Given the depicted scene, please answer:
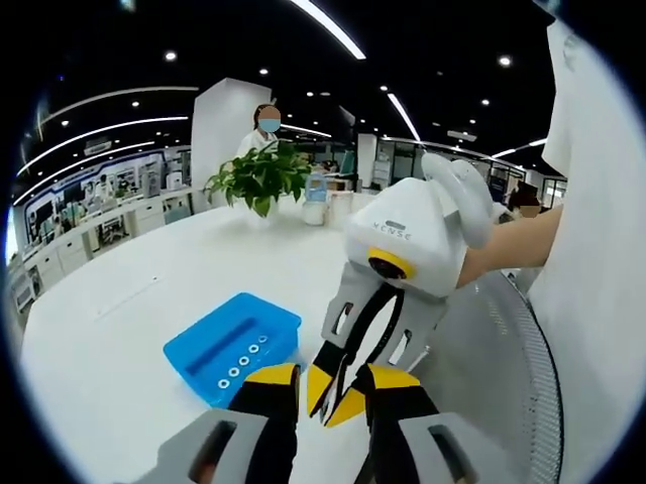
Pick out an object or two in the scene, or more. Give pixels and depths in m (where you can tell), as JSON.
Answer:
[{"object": "person", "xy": [267, 121]}, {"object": "potted plant", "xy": [262, 176], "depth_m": 0.594}]

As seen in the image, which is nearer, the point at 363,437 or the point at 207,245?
the point at 363,437

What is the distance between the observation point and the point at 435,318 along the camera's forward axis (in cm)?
12.9

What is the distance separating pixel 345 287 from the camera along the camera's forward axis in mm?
159

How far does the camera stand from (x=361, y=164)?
5516mm

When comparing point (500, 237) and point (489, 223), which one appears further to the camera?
point (500, 237)

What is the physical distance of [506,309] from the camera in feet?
0.610

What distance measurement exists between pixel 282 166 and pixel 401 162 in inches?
218.97

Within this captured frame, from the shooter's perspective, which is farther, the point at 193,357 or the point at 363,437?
the point at 193,357

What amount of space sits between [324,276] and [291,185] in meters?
0.391

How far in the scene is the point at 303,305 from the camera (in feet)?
1.266

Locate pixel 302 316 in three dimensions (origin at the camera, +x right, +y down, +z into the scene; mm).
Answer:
(-57, 95, 358)

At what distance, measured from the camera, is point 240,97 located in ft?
7.042

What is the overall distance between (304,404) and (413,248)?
0.223 metres

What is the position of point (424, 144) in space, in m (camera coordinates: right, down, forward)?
(2.430, -3.172, 4.772)

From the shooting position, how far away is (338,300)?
0.520 ft

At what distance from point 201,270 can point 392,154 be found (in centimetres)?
597.4

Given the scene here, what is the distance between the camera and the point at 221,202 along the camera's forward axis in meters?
2.502
